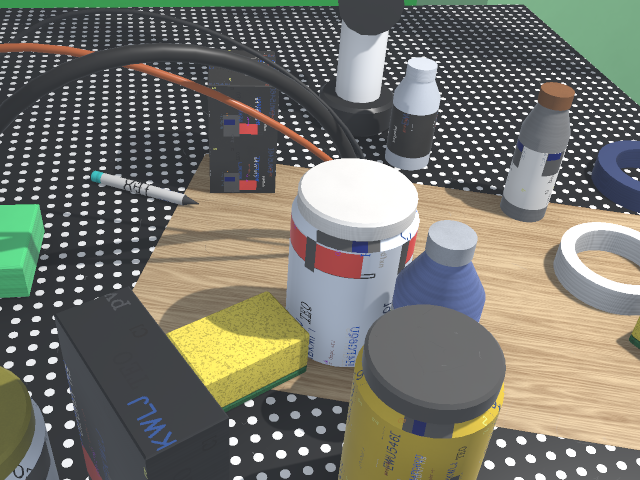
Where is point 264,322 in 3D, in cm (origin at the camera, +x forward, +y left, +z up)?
(52.3, 4.0, -5.9)

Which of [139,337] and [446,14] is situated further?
[446,14]

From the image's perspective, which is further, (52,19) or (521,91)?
(521,91)

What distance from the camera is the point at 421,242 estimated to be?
0.677 meters

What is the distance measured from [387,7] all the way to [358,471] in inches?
19.39

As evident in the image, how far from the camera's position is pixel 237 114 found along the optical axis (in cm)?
66.4

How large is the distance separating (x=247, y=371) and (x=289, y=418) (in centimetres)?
4.6

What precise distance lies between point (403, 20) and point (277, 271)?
62.7 centimetres

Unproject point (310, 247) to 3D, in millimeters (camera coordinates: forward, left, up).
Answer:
(486, 6, -5)

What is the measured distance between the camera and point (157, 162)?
0.752 m

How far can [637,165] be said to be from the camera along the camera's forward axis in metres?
0.811

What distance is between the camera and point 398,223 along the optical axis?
473 millimetres

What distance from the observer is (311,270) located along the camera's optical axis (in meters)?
0.496

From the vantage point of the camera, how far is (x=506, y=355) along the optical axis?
570 millimetres

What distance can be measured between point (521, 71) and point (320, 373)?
626 millimetres

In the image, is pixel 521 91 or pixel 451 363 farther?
pixel 521 91

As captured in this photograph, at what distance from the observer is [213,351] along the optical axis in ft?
1.633
